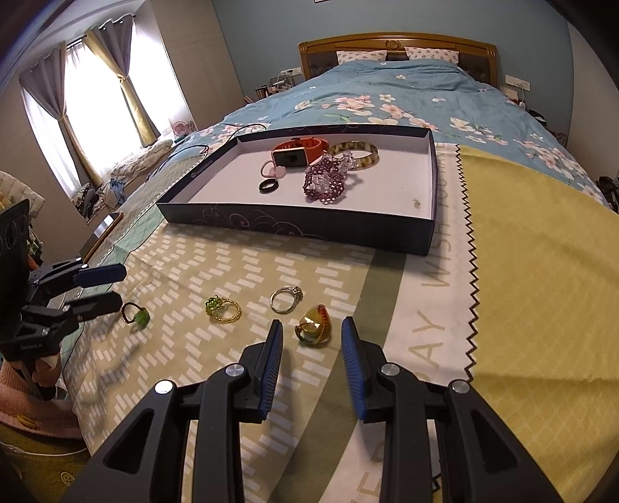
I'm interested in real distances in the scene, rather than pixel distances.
**Give me the direct distance from the spot at x=500, y=251 to the spot at x=265, y=289.**
Around 18 centimeters, point to point.

**Give me the direct distance from the spot at x=318, y=67 to the spot at x=356, y=262.**
Around 242 centimeters, point to point.

**Give me the direct distance from the spot at x=149, y=388 to the spot at x=123, y=155.**
Around 274 centimeters, point to point.

**Looking at this photo, is the spot at x=500, y=251 or the spot at x=318, y=67 farther from where the picture was taken?**
The spot at x=318, y=67 is more distant.

**Compared with the spot at x=231, y=191, is the spot at x=149, y=388 farther from the camera? True or false?**
false

**What is the depth value of the spot at x=265, y=289?**
I'd say 16 centimeters.

**How far away does the spot at x=356, y=262 sit from the point where this was shot?**
That's 16 centimeters.

